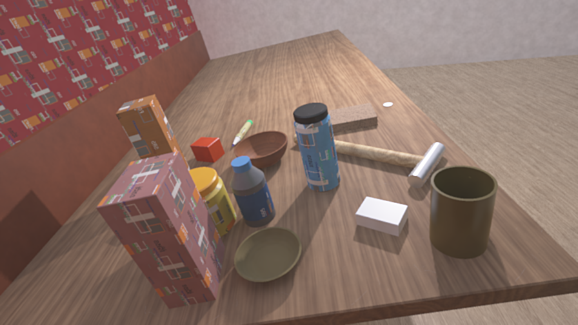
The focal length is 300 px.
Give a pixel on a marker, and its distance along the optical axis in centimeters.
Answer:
[242,132], 82.6 centimeters

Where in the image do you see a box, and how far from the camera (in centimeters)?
(382,216), 44.0 centimeters

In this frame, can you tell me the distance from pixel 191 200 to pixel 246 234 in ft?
0.452

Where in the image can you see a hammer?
(397, 158)

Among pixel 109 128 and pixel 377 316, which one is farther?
pixel 109 128

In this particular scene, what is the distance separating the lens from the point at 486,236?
0.365 m

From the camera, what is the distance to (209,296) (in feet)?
1.325

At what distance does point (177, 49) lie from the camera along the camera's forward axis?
145.9 cm

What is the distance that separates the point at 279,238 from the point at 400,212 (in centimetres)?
18.5

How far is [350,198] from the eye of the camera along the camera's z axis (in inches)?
20.55

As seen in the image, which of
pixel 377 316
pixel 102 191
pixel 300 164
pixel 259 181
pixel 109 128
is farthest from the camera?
pixel 109 128

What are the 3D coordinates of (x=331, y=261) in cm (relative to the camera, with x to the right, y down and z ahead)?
(5.9, 13.8, 42.1)

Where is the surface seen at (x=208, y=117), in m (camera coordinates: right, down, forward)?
(-0.274, -0.153, 1.031)

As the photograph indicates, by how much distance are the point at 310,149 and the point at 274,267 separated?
195mm

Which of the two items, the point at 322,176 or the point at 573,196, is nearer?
the point at 322,176

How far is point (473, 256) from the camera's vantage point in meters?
0.377

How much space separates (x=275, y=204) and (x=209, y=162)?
0.884ft

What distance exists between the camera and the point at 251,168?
1.577 feet

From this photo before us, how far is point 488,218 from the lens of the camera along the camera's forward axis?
349 mm

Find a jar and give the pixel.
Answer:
(317, 146)

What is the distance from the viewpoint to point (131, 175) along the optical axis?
0.365m
